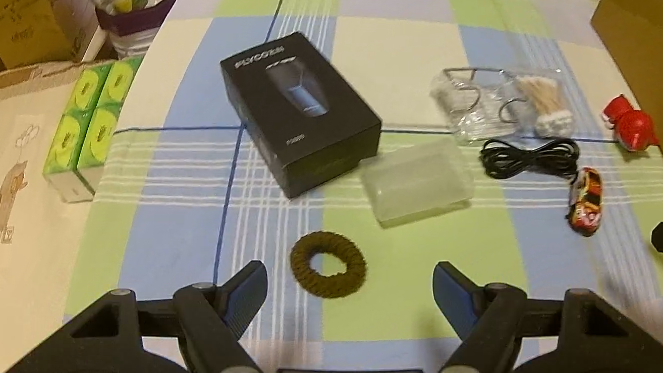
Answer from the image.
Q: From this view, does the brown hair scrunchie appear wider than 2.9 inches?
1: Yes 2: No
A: 2
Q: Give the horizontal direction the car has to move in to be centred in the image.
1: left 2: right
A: 1
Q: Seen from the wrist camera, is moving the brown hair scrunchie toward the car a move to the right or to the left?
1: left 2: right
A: 2
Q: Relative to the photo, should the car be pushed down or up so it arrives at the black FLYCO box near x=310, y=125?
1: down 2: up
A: 2
